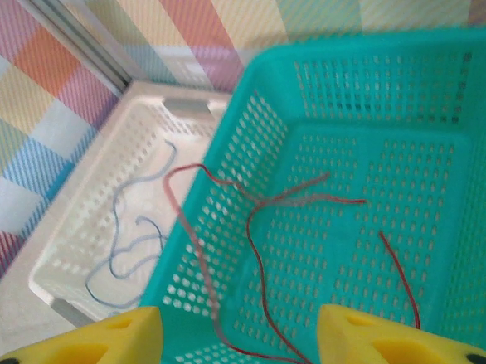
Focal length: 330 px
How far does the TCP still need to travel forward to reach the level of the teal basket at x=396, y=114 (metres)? approximately 0.29 m
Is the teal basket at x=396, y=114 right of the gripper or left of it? right
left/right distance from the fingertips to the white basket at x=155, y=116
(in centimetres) left 12 cm
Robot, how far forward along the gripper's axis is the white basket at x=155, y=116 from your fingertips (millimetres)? approximately 425 mm
